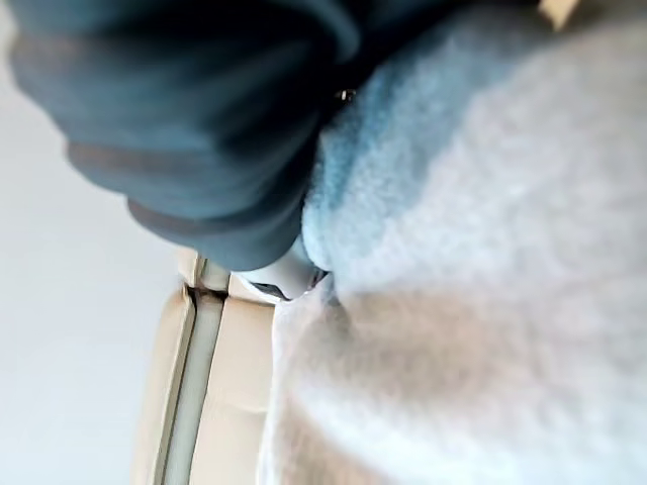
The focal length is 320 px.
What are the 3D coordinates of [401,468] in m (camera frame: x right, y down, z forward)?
(0.019, 0.044, 0.067)

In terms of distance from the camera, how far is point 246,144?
0.202ft

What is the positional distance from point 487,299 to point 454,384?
19 mm

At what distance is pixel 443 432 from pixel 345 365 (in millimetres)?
28

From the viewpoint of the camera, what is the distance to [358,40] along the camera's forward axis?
0.061 metres

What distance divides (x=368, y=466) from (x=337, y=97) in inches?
3.19

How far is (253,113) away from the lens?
58 mm

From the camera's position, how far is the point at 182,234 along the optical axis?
0.078m

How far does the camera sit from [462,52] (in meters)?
0.060

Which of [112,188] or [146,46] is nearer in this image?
[146,46]

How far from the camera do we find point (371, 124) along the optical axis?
0.073 metres

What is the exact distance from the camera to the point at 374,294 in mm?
84

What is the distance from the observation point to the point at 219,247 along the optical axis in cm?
7.9

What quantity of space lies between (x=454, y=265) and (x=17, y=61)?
0.294 ft

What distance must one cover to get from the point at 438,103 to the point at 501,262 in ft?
0.115

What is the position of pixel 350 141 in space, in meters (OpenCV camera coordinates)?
(0.009, -0.027, 0.072)

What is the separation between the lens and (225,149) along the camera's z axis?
6.1cm

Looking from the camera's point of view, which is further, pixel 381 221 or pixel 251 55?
pixel 381 221

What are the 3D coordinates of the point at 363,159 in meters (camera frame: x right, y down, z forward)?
(0.013, -0.024, 0.076)

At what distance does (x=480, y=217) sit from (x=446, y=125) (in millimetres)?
21
